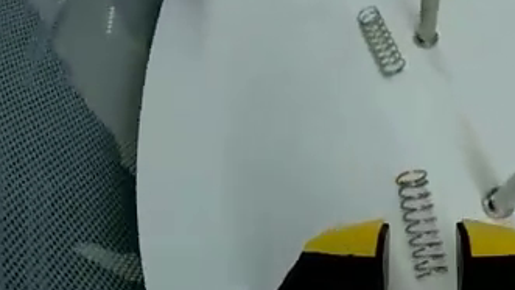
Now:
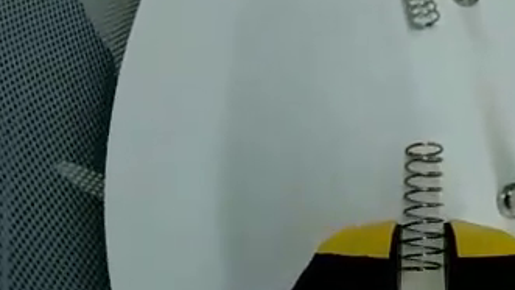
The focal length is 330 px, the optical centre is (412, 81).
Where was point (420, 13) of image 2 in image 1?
[389, 62]
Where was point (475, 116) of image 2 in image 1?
[450, 140]
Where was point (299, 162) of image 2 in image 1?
[307, 206]
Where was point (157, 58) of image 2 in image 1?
[168, 138]
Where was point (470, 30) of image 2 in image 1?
[435, 67]
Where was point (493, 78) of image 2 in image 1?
[461, 105]
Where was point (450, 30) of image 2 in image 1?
[417, 71]
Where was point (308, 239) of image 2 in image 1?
hidden
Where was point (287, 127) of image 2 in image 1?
[292, 178]
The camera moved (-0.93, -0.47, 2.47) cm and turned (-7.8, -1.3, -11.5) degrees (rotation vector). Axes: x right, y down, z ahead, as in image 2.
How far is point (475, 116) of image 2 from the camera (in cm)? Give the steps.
Match in image 1: (450, 140)
Lens distortion: small
With the camera's turn undone = (450, 140) rotated by (7.8, 1.3, 11.5) degrees = (449, 102)
Parallax in x = 449 - 475 = -26 px
Pixels from centre = 449 - 412 = 37 px
Depth = (focal length * move right - pixels from centre * move ahead) / parallax = (330 * (-0.93) - 37 * 2.47) / (-26) = (-306.9 - 91.39) / (-26) = -398.29 / (-26) = 15.3 cm
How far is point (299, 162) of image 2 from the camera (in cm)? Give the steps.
Match in image 1: (307, 206)
Lens distortion: too large to triangulate
Depth ~ 13.0 cm
